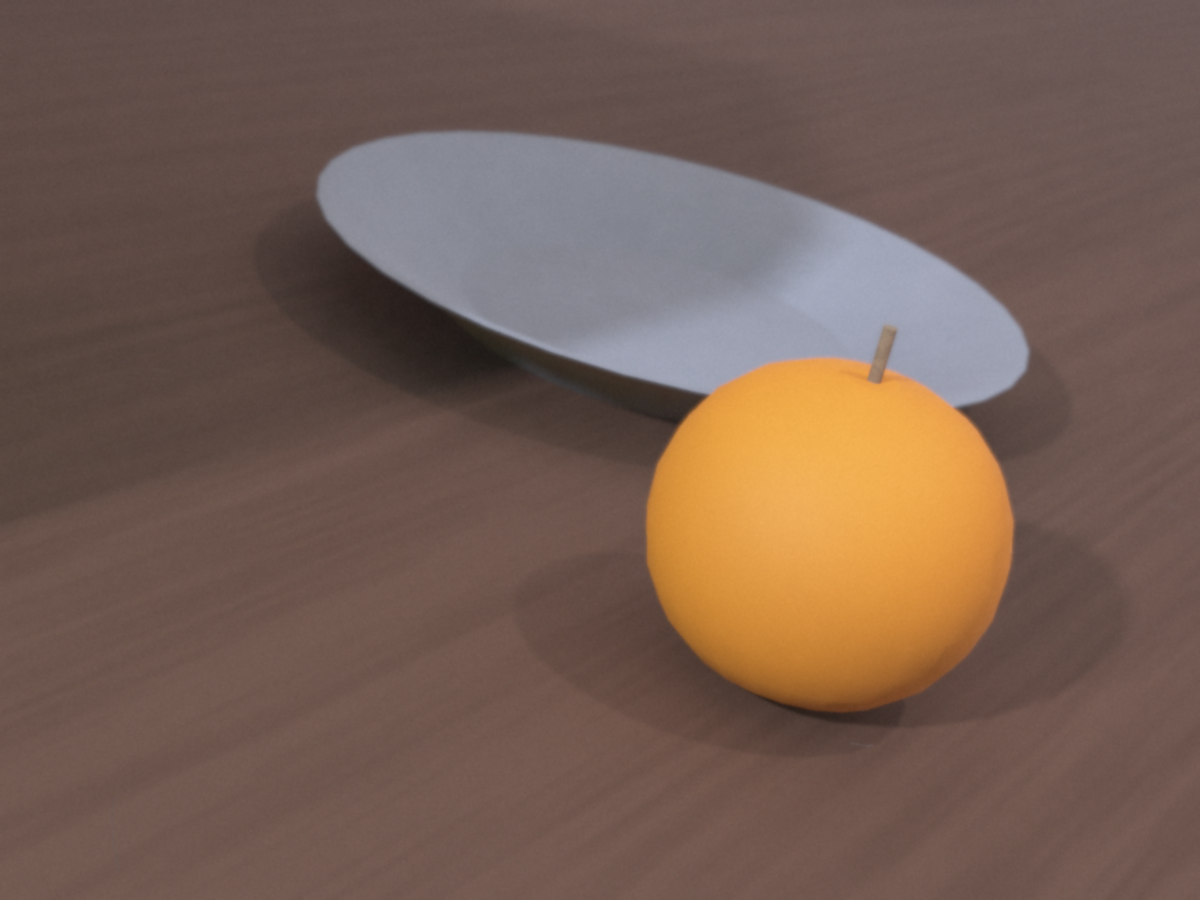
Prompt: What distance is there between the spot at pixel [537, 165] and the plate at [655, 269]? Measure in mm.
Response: around 50 millimetres

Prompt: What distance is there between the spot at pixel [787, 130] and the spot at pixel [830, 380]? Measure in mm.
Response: around 431 millimetres

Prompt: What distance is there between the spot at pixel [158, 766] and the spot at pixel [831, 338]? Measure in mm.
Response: around 281 millimetres

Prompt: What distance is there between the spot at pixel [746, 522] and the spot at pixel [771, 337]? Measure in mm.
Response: around 202 millimetres

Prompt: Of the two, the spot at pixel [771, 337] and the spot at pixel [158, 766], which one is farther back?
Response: the spot at pixel [771, 337]

